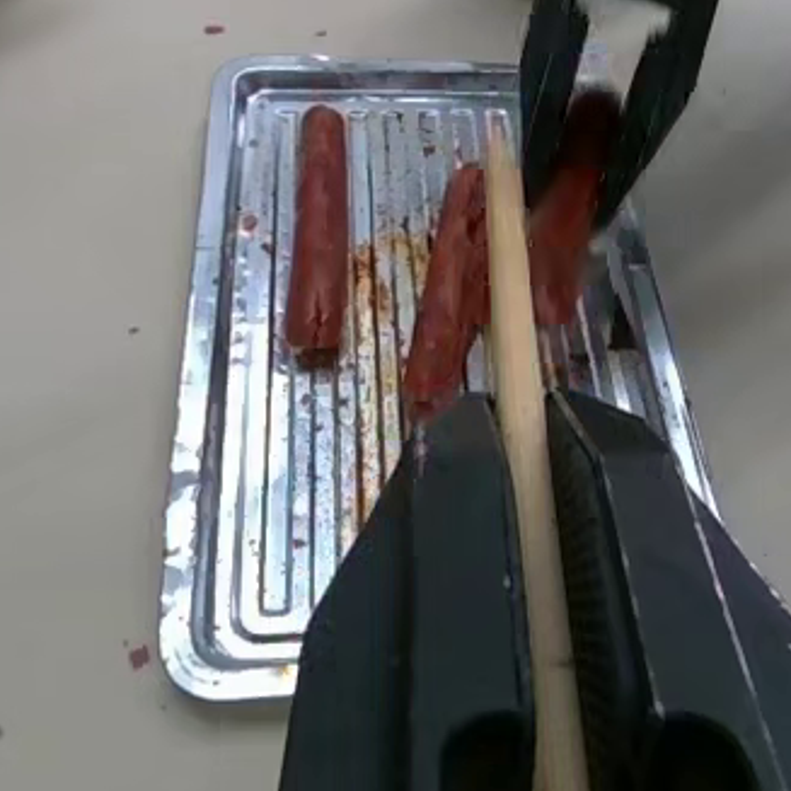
Question: Before the grasp: does the sausage @ x=320, y=243 fit within a 7 millimeters grip aperture? Reply YES or NO.
Answer: NO

Question: Camera distance of the sausage @ x=320, y=243? A rough figure will do. Tell me briefly.
Answer: Close to 289 millimeters.

